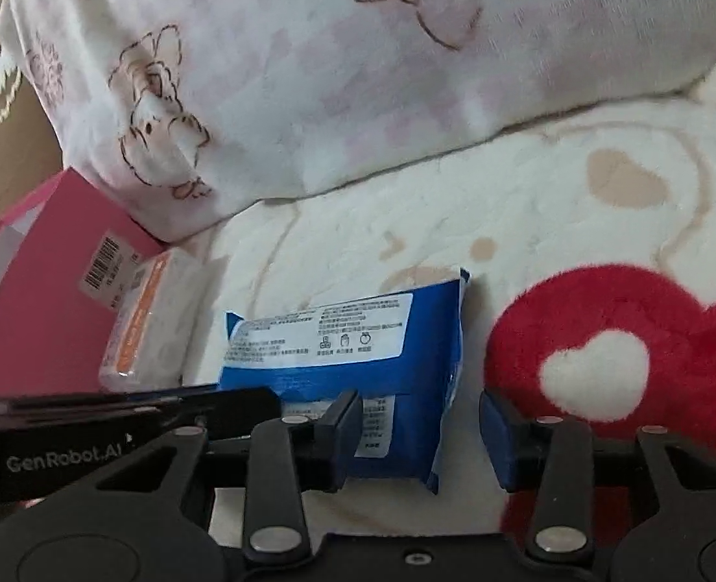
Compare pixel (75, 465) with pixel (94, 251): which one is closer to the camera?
pixel (75, 465)
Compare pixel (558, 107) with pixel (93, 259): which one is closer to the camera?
pixel (558, 107)
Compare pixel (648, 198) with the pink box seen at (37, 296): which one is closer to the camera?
pixel (648, 198)
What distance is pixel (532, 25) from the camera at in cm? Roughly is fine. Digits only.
17
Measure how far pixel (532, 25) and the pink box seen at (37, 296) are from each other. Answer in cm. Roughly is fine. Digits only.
33
